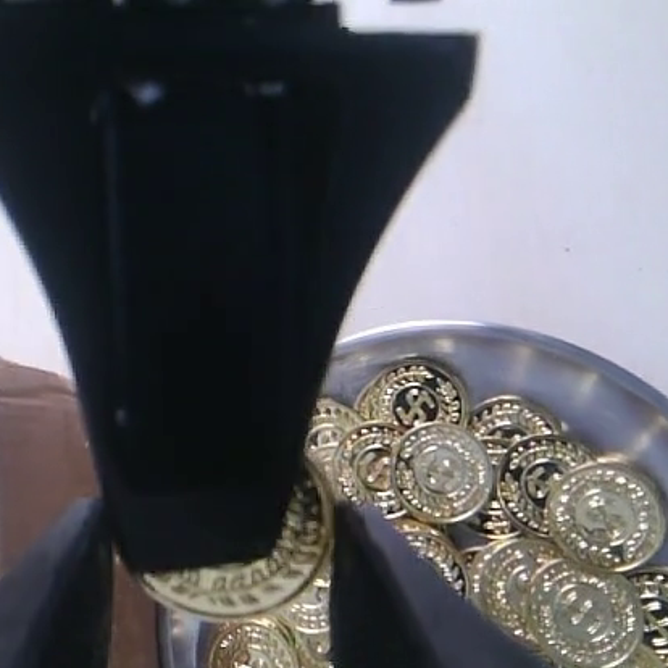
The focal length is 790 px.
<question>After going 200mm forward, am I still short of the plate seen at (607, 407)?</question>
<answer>no</answer>
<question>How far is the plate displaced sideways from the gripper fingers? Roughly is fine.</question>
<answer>124mm right</answer>
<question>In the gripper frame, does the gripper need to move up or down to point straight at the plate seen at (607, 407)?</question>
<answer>down</answer>
